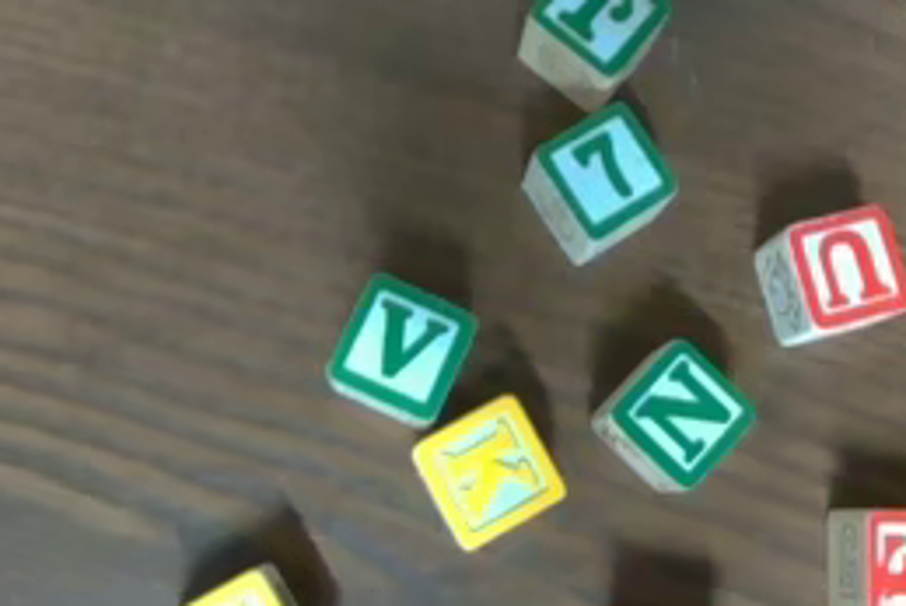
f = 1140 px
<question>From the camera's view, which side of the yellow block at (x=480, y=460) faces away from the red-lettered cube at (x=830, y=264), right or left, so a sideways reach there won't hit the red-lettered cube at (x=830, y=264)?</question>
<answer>Left.</answer>
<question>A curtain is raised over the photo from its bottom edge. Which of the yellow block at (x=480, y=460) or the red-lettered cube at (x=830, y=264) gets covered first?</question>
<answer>The yellow block.</answer>
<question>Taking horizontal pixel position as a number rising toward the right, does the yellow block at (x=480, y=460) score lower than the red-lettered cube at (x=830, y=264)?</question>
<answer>Yes.</answer>
